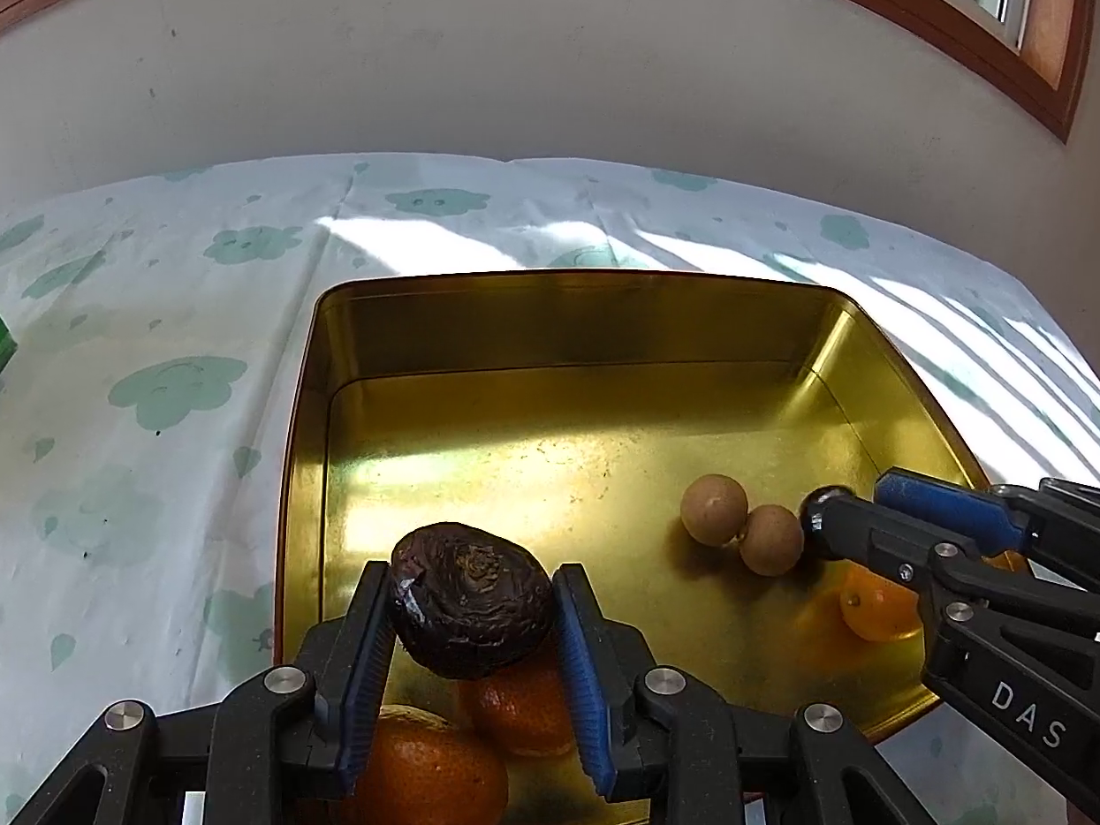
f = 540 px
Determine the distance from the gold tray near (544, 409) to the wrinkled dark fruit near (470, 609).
approximately 129 mm

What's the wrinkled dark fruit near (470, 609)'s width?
approximately 31 mm

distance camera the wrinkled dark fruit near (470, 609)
approximately 97 mm

